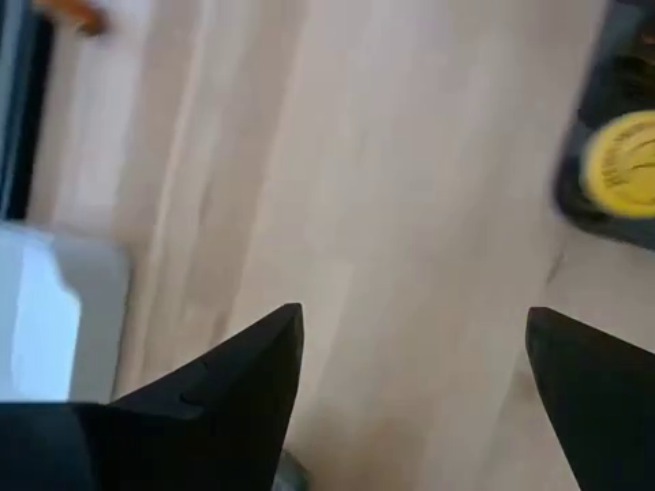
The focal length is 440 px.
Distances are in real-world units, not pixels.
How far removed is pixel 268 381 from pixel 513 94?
1.001ft

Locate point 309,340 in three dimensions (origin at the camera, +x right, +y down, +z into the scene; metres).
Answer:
(-0.015, 0.080, 0.374)

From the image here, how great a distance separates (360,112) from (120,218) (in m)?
0.24

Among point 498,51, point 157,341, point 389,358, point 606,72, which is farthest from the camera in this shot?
point 157,341

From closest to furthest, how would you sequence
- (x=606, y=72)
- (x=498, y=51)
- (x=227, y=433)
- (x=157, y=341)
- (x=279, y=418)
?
(x=227, y=433)
(x=279, y=418)
(x=606, y=72)
(x=498, y=51)
(x=157, y=341)

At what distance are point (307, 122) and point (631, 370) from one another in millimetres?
326

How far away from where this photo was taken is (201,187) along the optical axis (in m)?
0.40

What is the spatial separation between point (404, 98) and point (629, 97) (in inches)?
6.11

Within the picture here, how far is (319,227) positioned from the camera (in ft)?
1.20

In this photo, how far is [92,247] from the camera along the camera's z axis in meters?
0.40

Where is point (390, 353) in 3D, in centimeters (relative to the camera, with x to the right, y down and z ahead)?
(5.2, 8.8, 35.3)

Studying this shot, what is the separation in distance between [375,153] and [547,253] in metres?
0.15

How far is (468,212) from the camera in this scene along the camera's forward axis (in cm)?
32.7

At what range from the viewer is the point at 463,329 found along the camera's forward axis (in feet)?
1.09

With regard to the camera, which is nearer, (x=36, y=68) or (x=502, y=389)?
(x=502, y=389)

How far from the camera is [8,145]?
0.44 metres

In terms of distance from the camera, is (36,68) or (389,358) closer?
(389,358)

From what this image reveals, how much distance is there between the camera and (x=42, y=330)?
46.3 centimetres

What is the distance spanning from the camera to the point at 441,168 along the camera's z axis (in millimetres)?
331

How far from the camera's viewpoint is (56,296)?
0.46m

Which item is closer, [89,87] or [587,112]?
[587,112]

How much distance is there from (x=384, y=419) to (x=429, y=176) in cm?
20.0

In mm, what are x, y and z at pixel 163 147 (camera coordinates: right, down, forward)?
(-145, -87, 407)
